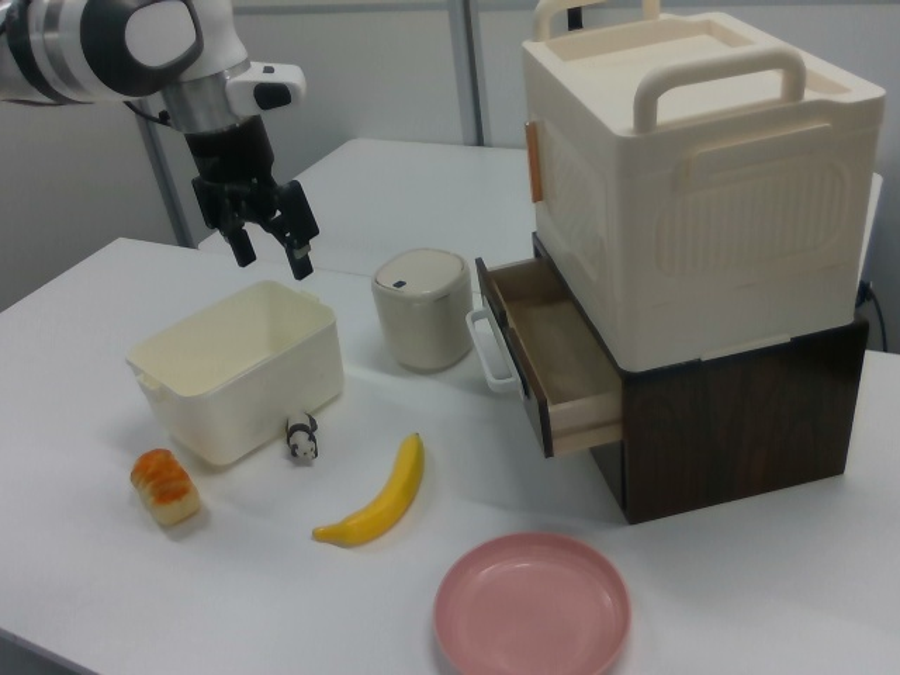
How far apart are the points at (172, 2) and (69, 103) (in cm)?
13.3
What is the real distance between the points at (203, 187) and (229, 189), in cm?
4.5
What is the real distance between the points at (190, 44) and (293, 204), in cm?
17.3
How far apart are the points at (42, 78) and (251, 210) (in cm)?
21.6
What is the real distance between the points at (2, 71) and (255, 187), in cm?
23.2
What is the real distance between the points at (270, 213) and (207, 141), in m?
0.09
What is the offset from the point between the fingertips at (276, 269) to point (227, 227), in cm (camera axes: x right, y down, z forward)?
-5.0, -4.4, -1.1
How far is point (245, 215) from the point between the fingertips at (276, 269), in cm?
7.0
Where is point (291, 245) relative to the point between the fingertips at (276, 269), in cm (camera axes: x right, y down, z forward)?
2.8, -1.9, -6.2
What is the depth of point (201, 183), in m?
0.89
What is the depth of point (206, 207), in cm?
90.2
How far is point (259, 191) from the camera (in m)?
0.83
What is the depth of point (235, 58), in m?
0.77
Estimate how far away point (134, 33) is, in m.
0.67
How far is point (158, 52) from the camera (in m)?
0.69
